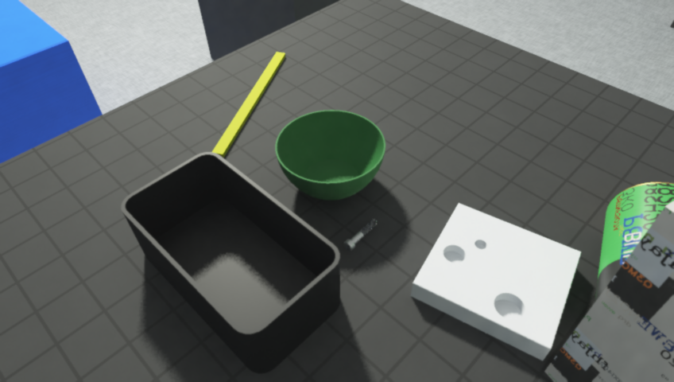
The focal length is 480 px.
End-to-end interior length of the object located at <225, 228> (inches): 6.2 in
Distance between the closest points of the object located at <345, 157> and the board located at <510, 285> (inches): 2.9 in
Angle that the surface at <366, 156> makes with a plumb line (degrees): 33 deg
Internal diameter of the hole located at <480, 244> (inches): 0.4 in
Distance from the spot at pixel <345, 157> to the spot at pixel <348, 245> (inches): 4.3 in
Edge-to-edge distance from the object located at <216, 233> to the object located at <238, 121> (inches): 2.3 in
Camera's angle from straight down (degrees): 43 deg
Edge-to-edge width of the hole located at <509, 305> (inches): 0.9 in
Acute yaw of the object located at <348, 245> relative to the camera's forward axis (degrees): 43 deg
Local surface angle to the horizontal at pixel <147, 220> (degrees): 90 deg
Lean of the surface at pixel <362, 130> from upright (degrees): 16 deg
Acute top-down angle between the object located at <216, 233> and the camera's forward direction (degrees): 45 deg
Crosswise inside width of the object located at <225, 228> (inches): 3.3 in
